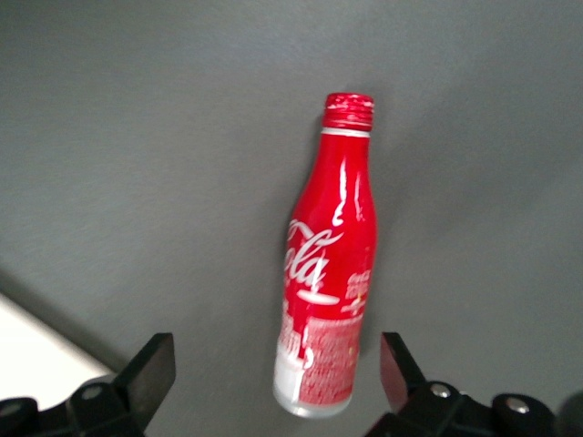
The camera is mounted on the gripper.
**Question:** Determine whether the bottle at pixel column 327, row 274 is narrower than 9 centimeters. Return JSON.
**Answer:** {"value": true}

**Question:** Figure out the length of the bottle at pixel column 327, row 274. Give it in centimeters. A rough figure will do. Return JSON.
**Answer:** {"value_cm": 17}

